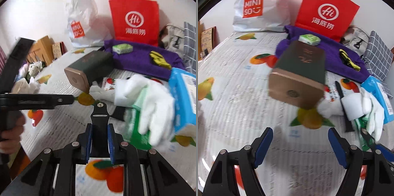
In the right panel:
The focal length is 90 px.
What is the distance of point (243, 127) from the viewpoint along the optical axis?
121 millimetres

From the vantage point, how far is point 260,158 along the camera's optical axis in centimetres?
6.6

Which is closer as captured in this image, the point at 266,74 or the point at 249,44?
the point at 266,74

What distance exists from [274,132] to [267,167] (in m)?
0.056

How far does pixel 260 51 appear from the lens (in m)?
0.221

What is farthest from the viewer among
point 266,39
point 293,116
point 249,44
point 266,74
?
point 266,39

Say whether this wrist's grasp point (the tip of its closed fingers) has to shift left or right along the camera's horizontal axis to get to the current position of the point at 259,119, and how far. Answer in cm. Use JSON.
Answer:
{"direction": "left", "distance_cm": 6.5}

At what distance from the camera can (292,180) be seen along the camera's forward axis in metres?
0.097

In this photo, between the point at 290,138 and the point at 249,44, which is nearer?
the point at 290,138

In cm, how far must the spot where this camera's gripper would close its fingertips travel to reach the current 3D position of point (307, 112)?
4.3

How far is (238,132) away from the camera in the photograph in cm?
11.6

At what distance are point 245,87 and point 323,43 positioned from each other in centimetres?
35.4

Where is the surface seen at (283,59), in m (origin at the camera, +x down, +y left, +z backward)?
(-0.057, 0.019, -0.128)

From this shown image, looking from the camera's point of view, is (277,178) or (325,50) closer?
(277,178)

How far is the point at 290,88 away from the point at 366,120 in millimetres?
174

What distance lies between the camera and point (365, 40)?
300 mm

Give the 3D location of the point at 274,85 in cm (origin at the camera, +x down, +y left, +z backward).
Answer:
(-1.7, 3.1, -13.0)

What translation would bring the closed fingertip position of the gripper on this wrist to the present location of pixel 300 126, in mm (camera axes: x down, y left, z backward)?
(3, 0, -19)

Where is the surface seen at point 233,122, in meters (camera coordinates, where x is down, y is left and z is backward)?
(0.037, 0.101, -0.120)

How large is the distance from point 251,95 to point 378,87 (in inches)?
13.25

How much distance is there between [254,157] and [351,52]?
0.503m

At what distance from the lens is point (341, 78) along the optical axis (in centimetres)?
24.7

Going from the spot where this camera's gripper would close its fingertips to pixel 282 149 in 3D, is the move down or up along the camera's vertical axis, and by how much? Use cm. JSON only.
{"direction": "down", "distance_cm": 3.1}

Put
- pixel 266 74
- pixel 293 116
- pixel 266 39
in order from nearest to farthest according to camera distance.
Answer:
1. pixel 293 116
2. pixel 266 74
3. pixel 266 39

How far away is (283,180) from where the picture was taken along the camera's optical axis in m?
0.095

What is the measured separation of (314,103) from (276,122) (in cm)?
6.8

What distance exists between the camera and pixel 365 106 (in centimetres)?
13.7
